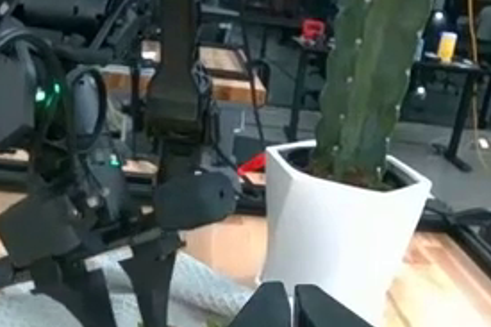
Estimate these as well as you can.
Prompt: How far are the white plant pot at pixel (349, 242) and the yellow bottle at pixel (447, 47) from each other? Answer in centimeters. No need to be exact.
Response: Around 414 centimeters.

